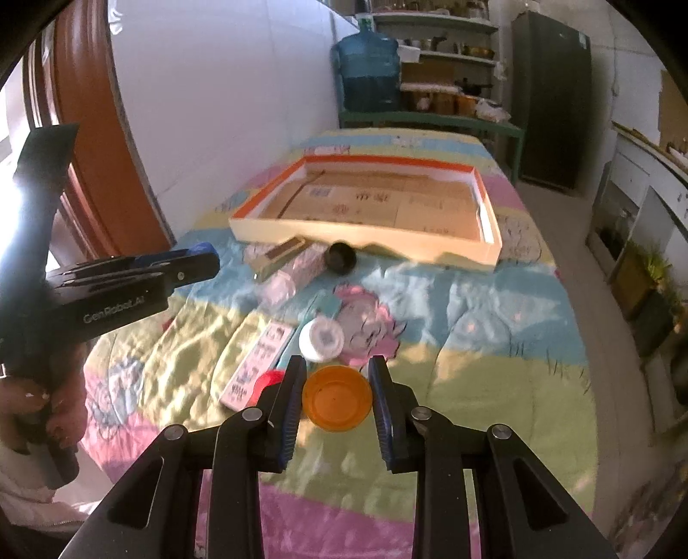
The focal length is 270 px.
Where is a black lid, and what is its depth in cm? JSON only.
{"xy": [339, 257], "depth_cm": 24.1}
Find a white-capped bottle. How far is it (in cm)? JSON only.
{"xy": [322, 337], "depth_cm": 17.9}
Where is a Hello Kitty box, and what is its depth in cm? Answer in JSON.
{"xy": [258, 365], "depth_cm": 17.8}
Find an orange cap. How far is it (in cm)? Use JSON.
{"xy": [337, 403], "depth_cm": 9.9}
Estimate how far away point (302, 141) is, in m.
0.687
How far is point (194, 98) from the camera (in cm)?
29.1
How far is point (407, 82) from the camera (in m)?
0.865
